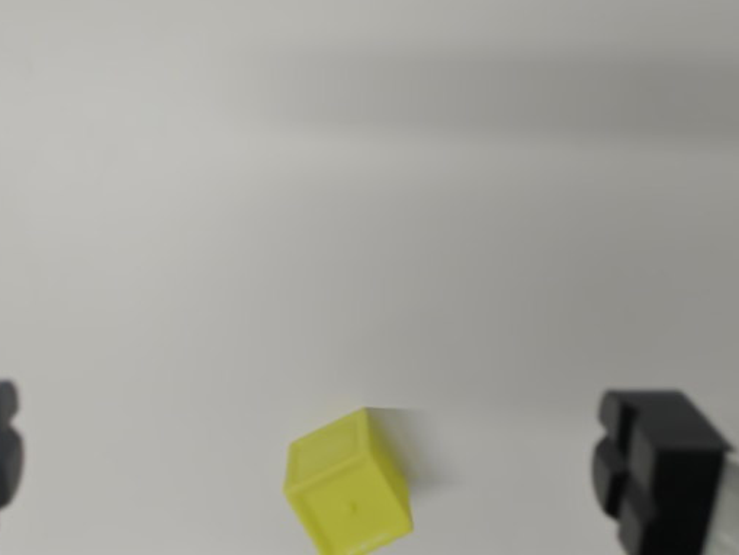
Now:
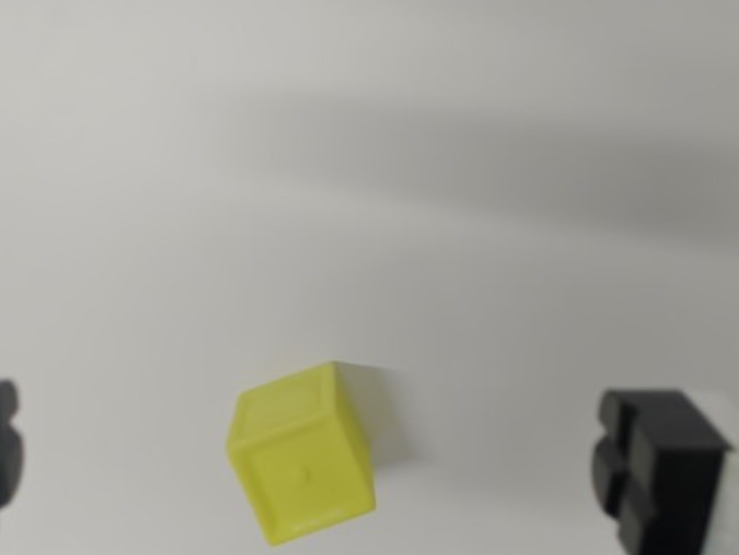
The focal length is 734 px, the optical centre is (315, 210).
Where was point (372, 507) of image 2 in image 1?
[410, 529]
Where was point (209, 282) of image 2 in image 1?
[255, 353]
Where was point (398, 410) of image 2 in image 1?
[425, 443]
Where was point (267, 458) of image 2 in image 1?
[319, 497]
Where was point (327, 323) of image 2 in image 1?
[356, 376]
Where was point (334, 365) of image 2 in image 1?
[366, 411]
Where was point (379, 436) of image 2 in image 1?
[411, 467]
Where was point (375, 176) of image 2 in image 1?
[381, 251]
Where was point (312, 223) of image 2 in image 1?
[334, 294]
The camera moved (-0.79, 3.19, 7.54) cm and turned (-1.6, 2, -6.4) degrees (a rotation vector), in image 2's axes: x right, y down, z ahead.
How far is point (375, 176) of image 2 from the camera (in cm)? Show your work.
In image 1: (381, 251)
Lens distortion: small
Without the rotation = (381, 251) rotated by (1.6, -2, 6.4) degrees = (351, 236)
Parallax in y = 236 − 176 = 60 px
Pixels from centre = 236 − 210 = 26 px
Depth = (focal length × move down − pixels from centre × move ahead) / parallax = (734 × 3.19 − 26 × 7.54) / 60 = (2341.46 − 196.04) / 60 = 2145.42 / 60 = 35.8 cm
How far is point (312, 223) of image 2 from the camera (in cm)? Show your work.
In image 1: (334, 294)
Lens distortion: small
Without the rotation = (334, 294) rotated by (1.6, -2, 6.4) degrees = (300, 273)
Parallax in y = 273 − 223 = 50 px
Pixels from centre = 273 − 210 = 63 px
Depth = (focal length × move down − pixels from centre × move ahead) / parallax = (734 × 3.19 − 63 × 7.54) / 50 = (2341.46 − 475.02) / 50 = 1866.44 / 50 = 37.3 cm
